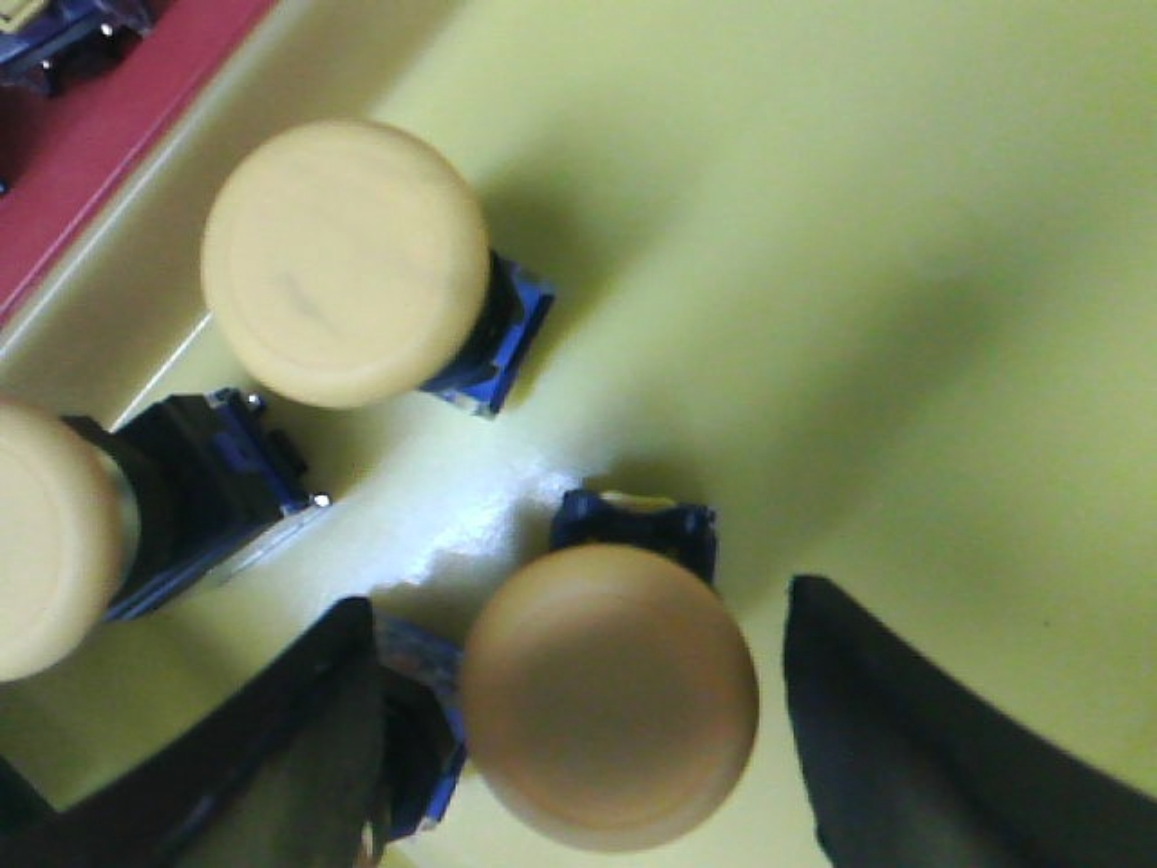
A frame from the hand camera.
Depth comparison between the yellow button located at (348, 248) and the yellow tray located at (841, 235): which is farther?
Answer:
yellow tray
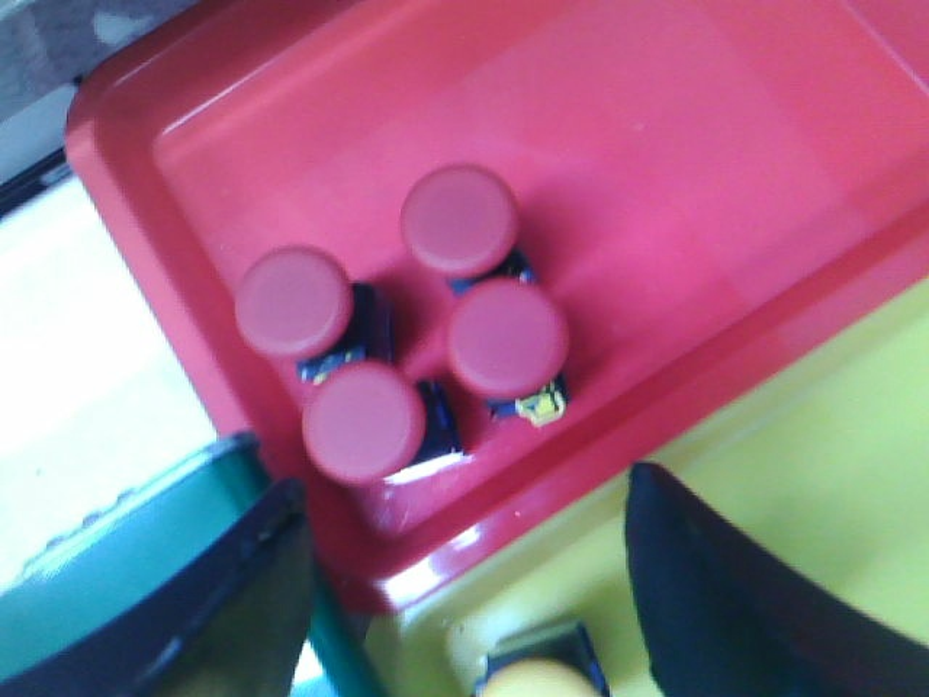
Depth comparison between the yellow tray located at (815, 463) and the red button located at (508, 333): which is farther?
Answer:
yellow tray
